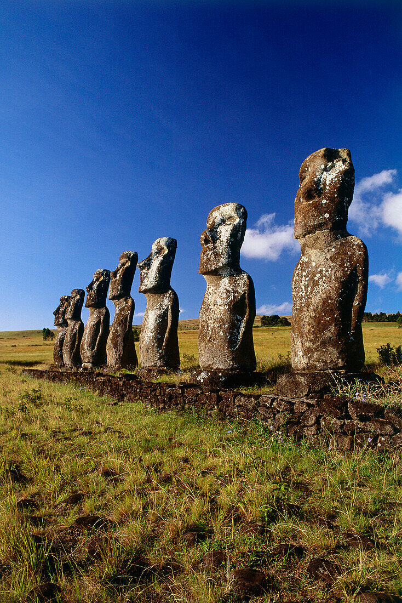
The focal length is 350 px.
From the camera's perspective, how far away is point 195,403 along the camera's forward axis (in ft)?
22.5

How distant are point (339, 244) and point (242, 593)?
17.2 feet

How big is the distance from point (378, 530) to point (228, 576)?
1.34 meters

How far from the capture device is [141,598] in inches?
96.0

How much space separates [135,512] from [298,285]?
456 centimetres

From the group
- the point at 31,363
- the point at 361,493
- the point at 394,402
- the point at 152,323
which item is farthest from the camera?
the point at 31,363

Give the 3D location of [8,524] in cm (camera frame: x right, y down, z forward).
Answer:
(-177, 205, 323)

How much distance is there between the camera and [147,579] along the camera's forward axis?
260 centimetres

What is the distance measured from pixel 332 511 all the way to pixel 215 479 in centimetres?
124

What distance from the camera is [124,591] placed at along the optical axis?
8.17ft

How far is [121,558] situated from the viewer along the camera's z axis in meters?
2.76

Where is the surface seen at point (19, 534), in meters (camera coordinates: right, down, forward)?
(-1.59, 2.04, 3.07)

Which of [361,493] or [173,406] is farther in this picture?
[173,406]

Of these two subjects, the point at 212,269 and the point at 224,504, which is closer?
the point at 224,504

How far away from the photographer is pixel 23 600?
2.41 metres

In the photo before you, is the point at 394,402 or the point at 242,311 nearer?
the point at 394,402

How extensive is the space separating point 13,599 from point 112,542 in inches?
28.9

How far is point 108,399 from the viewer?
9258 millimetres

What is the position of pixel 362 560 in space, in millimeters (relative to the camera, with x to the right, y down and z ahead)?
(1152, 1842, 2498)

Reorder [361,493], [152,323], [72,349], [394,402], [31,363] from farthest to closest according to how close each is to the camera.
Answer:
[31,363], [72,349], [152,323], [394,402], [361,493]

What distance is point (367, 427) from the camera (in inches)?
164

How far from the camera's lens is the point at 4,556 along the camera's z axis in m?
2.90

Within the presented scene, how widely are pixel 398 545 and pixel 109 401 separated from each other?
24.3 feet
